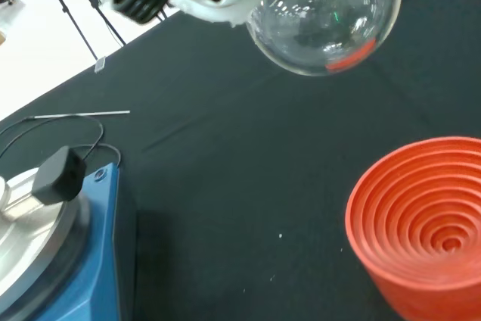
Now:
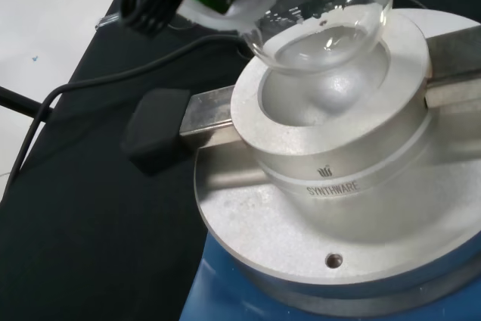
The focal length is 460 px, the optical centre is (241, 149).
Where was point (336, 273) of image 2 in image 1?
out of view
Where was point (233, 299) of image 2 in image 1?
out of view
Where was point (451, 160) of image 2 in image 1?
[21, 245]
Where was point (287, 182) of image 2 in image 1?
out of view
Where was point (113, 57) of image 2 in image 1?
out of view
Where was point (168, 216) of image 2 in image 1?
out of view
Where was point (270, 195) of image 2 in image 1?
out of view
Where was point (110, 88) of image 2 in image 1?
out of view
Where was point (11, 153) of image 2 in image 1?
out of view
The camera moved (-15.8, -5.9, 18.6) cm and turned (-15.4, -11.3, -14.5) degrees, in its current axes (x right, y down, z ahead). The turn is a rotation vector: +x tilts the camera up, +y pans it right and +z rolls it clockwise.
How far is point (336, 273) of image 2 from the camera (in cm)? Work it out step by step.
Match in image 1: out of view, so can't triangulate
Depth ≈ 15.3 cm
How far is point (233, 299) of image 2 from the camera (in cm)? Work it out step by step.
Match in image 1: out of view, so can't triangulate
Depth ≈ 20.3 cm
